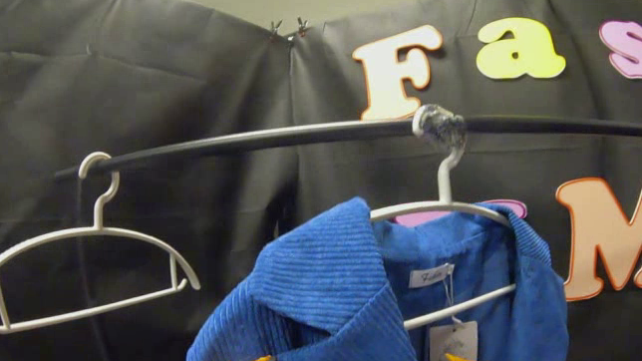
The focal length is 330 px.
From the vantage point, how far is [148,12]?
63.1cm

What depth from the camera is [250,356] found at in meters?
0.131

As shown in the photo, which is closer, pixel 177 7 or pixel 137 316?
pixel 137 316

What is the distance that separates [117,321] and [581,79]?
44.13 inches

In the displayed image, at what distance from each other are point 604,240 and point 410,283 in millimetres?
473

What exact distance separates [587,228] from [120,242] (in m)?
0.879

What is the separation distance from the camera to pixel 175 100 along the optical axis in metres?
0.691

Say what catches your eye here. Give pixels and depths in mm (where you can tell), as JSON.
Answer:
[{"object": "black rail", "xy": [280, 137], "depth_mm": 245}, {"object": "white hanger", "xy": [442, 201]}]

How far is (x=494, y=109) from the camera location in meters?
0.626

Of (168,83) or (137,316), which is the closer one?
(137,316)

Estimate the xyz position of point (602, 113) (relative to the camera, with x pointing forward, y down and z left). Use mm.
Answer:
(464, -188, -579)

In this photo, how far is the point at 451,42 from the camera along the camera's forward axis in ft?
2.401

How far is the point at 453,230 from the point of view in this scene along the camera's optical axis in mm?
248

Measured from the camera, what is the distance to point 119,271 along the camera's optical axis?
19.79 inches

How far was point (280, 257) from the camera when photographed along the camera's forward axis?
0.150m

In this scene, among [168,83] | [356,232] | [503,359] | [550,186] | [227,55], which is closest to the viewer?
[356,232]

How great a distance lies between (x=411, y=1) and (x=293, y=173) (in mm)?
722

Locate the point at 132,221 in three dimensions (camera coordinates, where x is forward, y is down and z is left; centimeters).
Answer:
(55.5, 8.1, 38.1)
